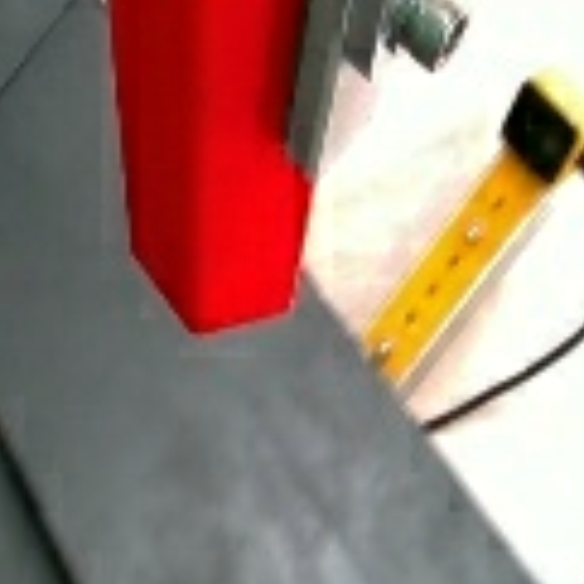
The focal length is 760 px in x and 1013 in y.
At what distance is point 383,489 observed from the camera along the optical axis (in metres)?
0.427

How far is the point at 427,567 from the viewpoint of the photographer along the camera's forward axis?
0.413m

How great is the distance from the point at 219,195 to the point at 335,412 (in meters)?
0.304

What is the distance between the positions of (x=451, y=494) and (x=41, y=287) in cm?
24.2

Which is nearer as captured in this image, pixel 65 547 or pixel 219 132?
pixel 219 132

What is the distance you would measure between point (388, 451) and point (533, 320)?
0.511ft

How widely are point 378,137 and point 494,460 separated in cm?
18.5

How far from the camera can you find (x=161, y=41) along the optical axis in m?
0.125

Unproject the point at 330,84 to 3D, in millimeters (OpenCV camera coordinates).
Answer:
(6, -25, 122)

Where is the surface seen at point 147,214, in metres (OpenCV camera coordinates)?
(-0.032, -0.013, 0.164)

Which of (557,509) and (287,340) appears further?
(557,509)

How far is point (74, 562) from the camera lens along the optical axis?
1.169 feet

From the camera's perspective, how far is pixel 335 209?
0.581 metres

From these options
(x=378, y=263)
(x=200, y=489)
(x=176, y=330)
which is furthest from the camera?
(x=378, y=263)

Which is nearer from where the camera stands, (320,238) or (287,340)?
(287,340)

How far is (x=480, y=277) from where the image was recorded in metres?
0.508

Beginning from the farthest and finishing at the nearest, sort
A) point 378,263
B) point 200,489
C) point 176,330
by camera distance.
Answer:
1. point 378,263
2. point 176,330
3. point 200,489

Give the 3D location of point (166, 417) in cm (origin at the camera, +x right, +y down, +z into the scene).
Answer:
(-6.7, 5.0, 40.7)

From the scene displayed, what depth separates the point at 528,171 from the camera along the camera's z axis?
0.498m

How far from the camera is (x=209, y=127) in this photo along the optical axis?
5.19 inches

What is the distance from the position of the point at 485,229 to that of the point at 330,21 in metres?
0.413

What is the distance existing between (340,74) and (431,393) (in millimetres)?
448

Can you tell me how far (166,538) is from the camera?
1.233ft
